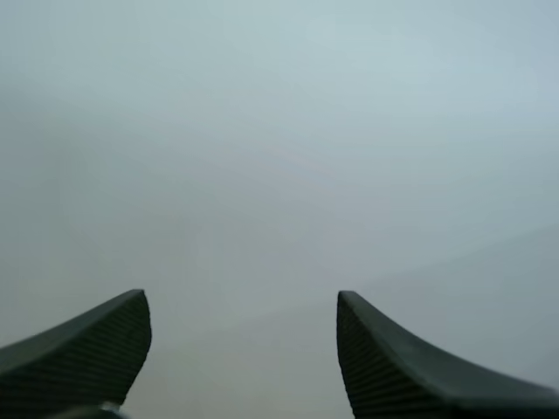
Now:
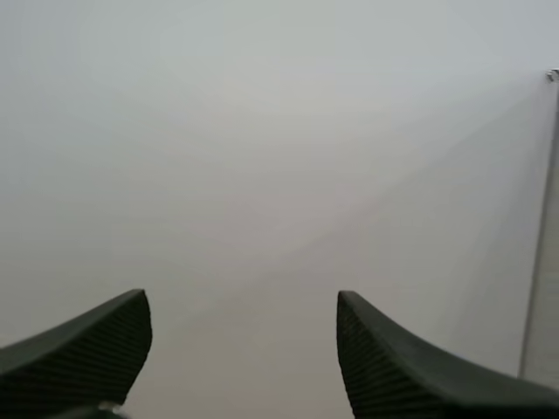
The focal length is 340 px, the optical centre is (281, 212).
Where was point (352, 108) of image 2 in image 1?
[470, 143]
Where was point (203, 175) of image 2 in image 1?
[276, 188]
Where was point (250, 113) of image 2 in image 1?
[343, 127]
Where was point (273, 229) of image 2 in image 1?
[340, 263]
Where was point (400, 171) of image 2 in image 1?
[509, 231]
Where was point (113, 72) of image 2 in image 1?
[199, 54]
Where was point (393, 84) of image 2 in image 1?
[534, 120]
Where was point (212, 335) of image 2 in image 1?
[252, 350]
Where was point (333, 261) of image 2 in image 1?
[398, 311]
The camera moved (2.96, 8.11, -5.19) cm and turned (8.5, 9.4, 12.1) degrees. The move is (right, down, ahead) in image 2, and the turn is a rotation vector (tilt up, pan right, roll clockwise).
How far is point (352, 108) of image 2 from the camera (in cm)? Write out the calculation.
Match in image 1: (470, 143)
Lens distortion: small
Without the rotation = (470, 143) rotated by (-8.5, -9.4, -12.1) degrees = (388, 168)
Parallax in y = 168 - 108 = 60 px
Pixels from centre = 168 - 212 = -44 px
Depth = (focal length * move down - pixels from centre * move ahead) / parallax = (340 * 8.11 - (-44) * (-5.19)) / 60 = (2757.4 - 228.36) / 60 = 2529.04 / 60 = 42.2 cm
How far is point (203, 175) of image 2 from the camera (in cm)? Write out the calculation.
Match in image 1: (276, 188)
Lens distortion: small
Without the rotation = (276, 188) rotated by (-8.5, -9.4, -12.1) degrees = (220, 246)
Parallax in y = 246 - 175 = 71 px
Pixels from centre = 246 - 212 = 34 px
Depth = (focal length * move down - pixels from centre * move ahead) / parallax = (340 * 8.11 - 34 * (-5.19)) / 71 = (2757.4 - (-176.46)) / 71 = 2933.86 / 71 = 41.3 cm
